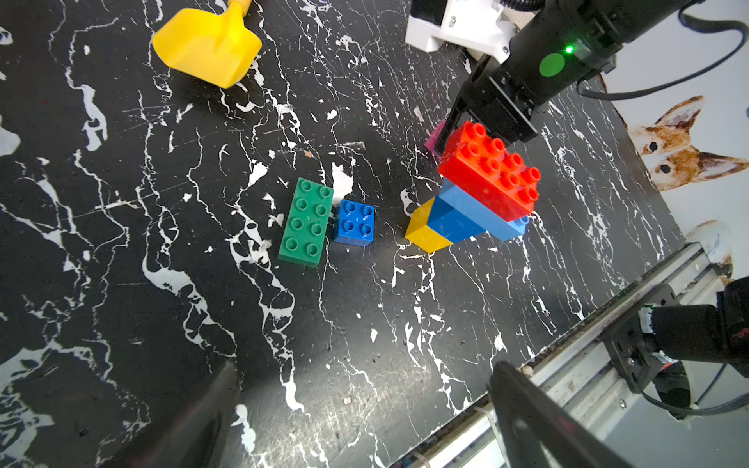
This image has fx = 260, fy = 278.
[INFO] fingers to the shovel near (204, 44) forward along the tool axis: 212 millimetres
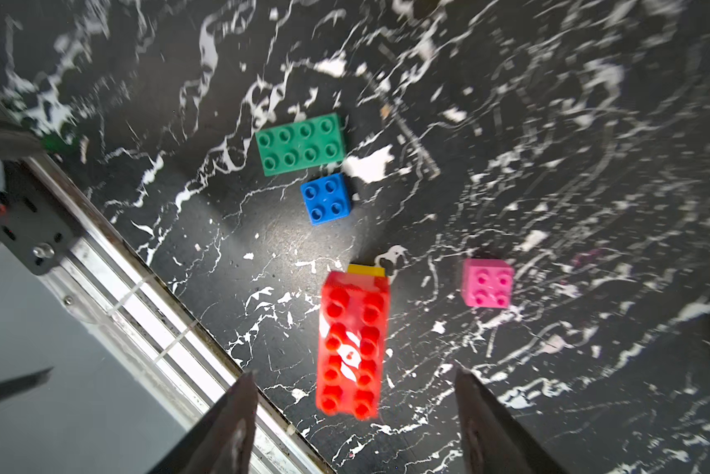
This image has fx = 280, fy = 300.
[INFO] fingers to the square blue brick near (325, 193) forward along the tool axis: 141 millimetres
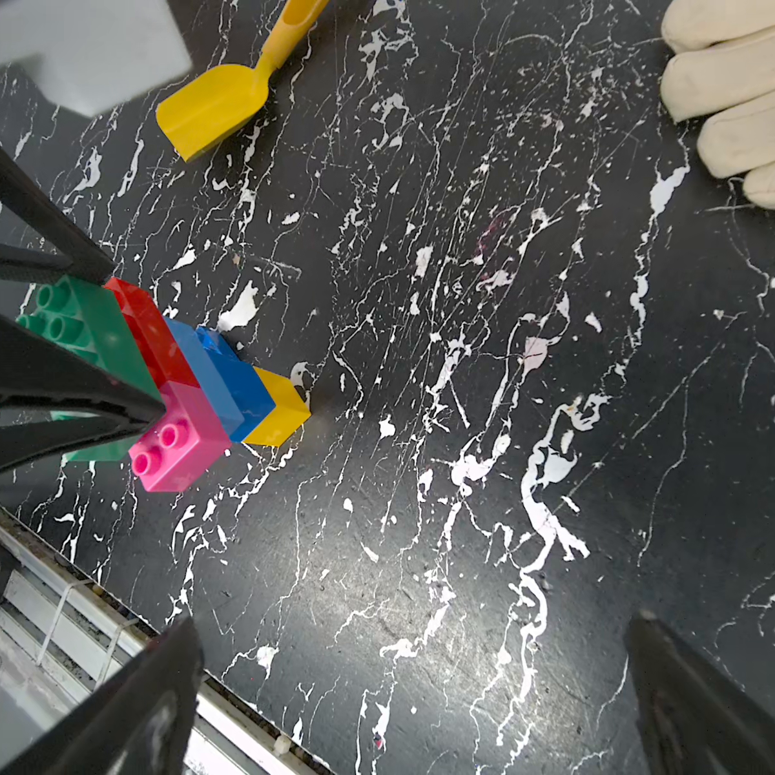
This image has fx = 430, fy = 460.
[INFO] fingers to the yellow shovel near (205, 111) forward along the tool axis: 343 millimetres
